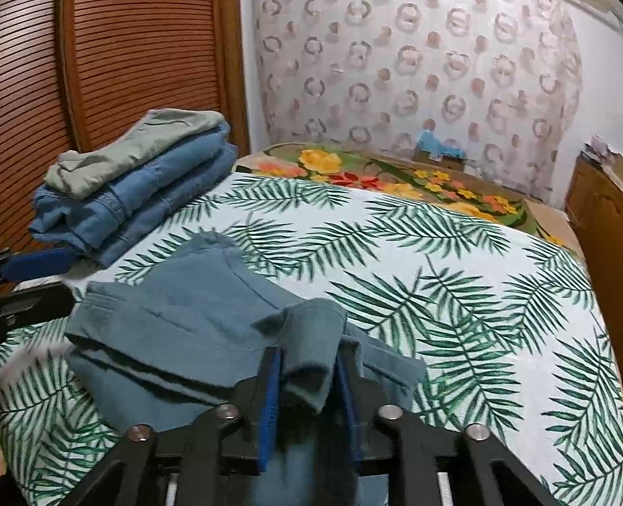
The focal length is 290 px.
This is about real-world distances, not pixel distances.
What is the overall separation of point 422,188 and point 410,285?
0.937 m

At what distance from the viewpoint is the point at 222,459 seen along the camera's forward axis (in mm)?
58

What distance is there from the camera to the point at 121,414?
0.423 feet

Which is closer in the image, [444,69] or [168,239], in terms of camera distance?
[168,239]

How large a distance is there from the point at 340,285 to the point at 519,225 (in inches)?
38.97

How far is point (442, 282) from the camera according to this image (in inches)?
9.22

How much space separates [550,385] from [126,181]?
42.7cm

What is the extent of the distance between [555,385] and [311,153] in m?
1.292

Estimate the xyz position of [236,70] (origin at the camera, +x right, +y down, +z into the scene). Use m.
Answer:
(-0.341, -0.872, 1.179)

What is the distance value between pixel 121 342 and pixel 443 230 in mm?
310

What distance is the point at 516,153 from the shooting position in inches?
57.71

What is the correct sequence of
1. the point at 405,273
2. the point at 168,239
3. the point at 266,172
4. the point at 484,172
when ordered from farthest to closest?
the point at 484,172
the point at 266,172
the point at 168,239
the point at 405,273

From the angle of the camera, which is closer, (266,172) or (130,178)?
(130,178)

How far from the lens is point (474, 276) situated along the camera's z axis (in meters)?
0.240

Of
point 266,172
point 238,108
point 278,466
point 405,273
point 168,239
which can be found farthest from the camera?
point 238,108

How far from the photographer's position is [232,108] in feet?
4.134

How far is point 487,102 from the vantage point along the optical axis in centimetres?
141.2

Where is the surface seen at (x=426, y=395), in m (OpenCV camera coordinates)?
(0.070, 0.084, 0.154)

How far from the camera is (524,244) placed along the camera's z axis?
28.4 cm

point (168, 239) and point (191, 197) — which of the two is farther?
point (191, 197)

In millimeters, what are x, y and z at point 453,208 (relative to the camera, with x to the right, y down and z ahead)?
(491, -164, 949)

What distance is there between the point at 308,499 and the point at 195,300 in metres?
0.148

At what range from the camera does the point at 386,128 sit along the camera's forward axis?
179.2 centimetres
